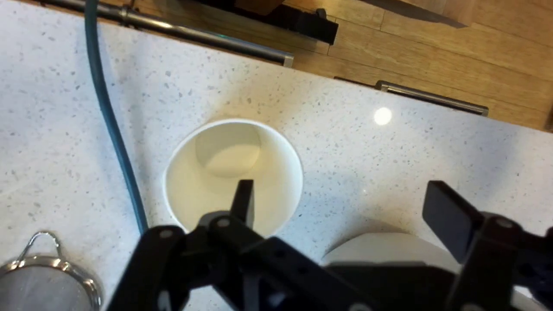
Q: Which object lies further away from the lens, pixel x=441, y=205 or pixel x=183, y=195?
A: I'd go with pixel x=183, y=195.
Q: Which object lies further away from the lens, pixel x=436, y=124 or pixel x=41, y=67?
A: I'd go with pixel x=436, y=124.
Q: Which object lies further away from the lens, pixel x=19, y=71 or pixel x=441, y=164?
A: I'd go with pixel x=441, y=164.
Q: Along the viewing direction, how far away is pixel x=318, y=270?
A: About 8.5 cm from the camera.
